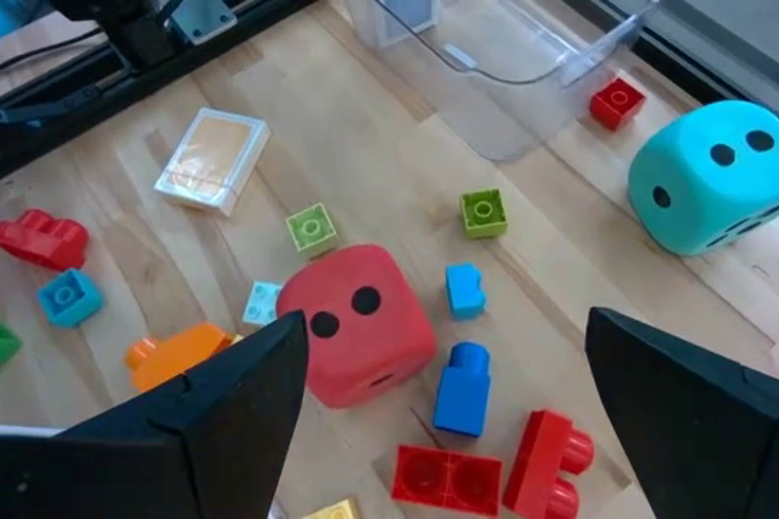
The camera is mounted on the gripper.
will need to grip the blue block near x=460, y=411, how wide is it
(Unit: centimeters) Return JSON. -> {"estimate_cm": 3.1}
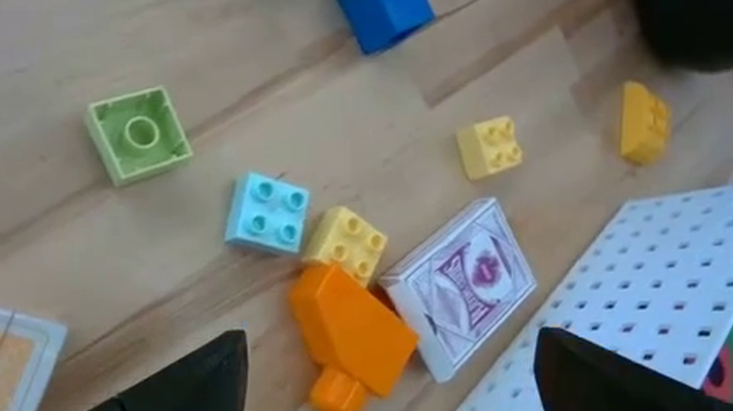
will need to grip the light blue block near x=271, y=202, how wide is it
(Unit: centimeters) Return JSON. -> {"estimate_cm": 3.4}
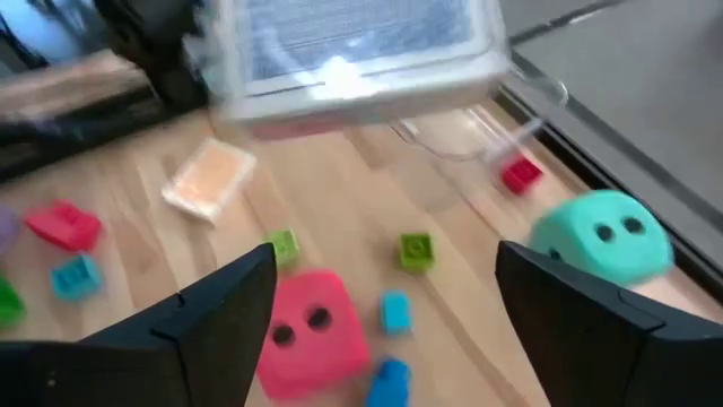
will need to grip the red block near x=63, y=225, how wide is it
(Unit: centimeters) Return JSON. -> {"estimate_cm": 4.3}
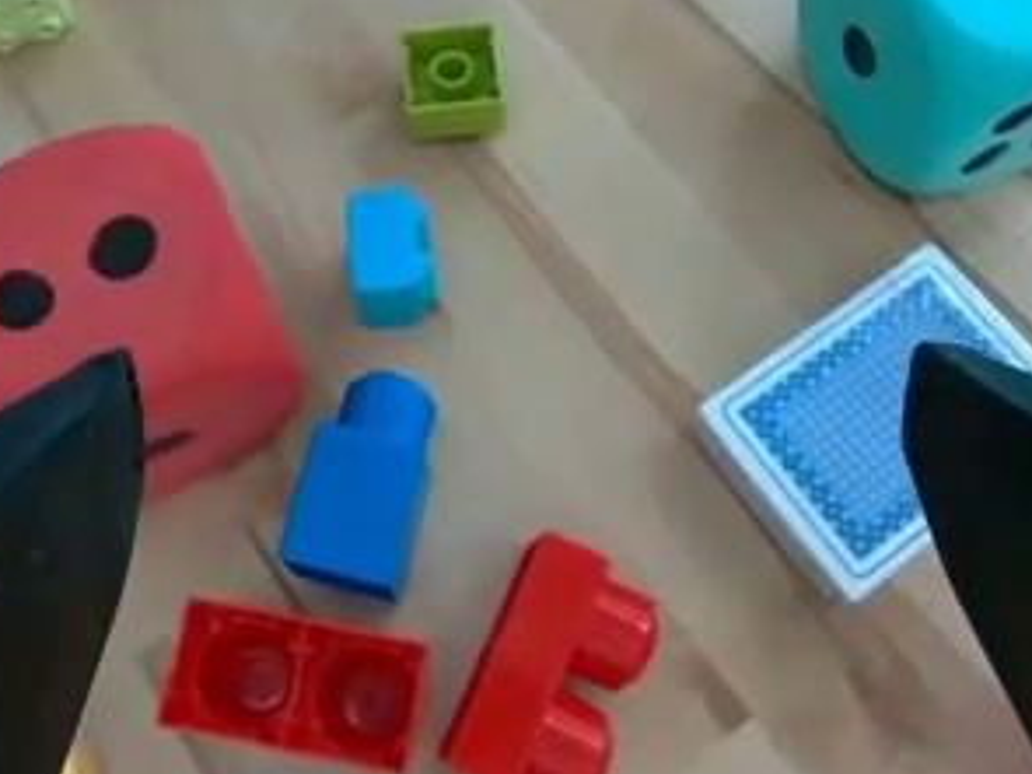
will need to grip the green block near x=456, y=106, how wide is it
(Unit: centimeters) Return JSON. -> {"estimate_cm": 3.0}
